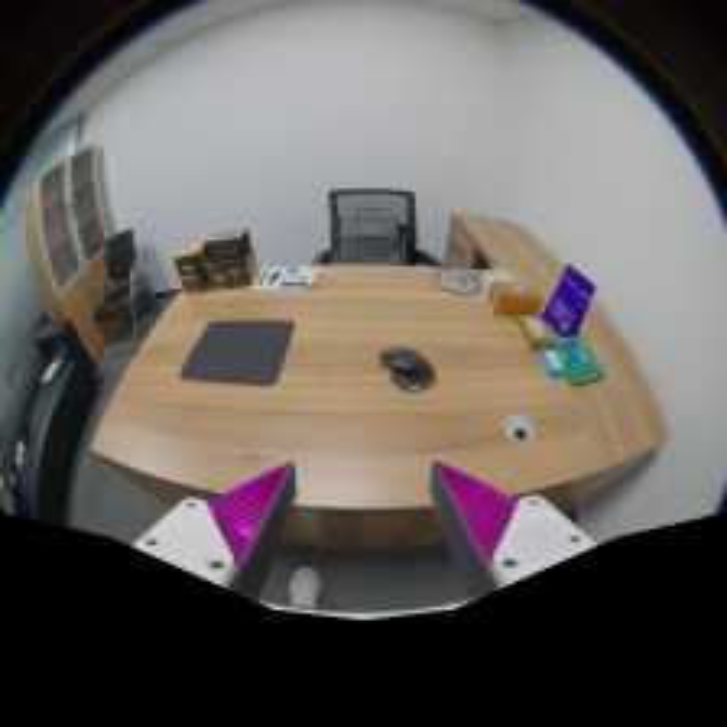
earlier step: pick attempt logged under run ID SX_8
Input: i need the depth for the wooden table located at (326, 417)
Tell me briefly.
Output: 20.1 in.
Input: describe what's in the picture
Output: A two-jaw gripper faces a wooden office desk with a black mouse, a dark mouse pad and some small packages on it, with an office chair behind.
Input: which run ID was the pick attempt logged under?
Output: SX_8
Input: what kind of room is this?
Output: an office
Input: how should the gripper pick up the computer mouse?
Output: gently, by its sides
